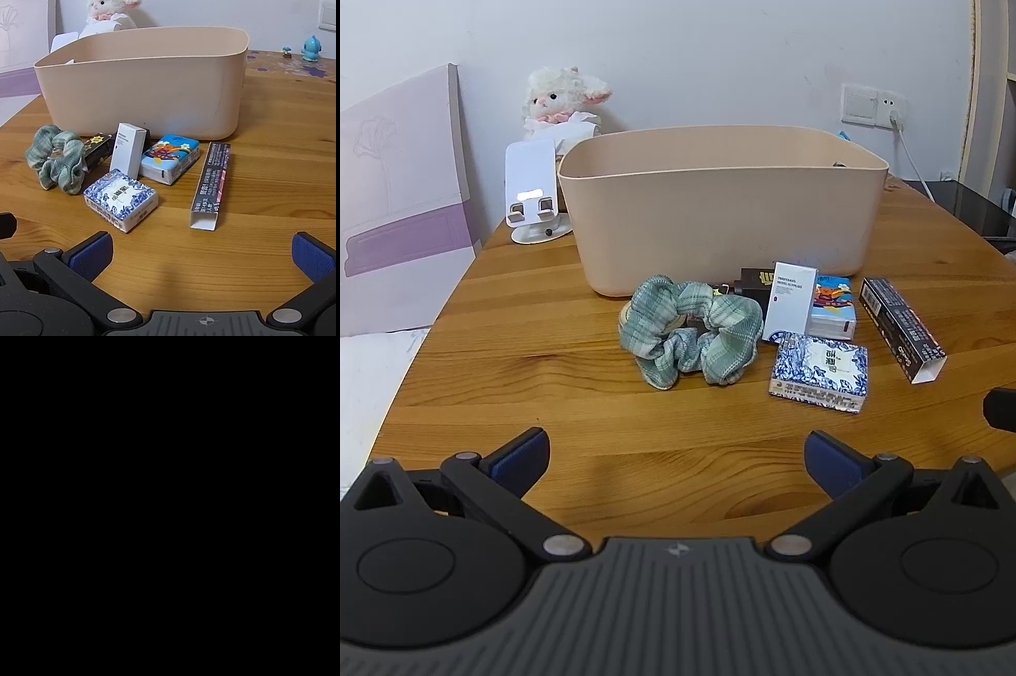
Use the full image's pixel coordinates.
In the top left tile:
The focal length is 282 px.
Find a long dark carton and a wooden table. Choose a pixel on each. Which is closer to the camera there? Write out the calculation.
Long dark carton: at (212, 184), depth ~ 26.9 cm
Wooden table: at (321, 169), depth ~ 32.2 cm
Compare the depths: 26.9 < 32.2
Closer to the camera: long dark carton
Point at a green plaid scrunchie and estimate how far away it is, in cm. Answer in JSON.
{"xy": [58, 156], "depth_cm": 29.6}
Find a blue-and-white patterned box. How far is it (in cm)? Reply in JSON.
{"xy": [121, 198], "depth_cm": 25.7}
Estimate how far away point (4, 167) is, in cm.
34.1
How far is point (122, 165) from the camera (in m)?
0.299
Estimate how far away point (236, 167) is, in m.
0.328
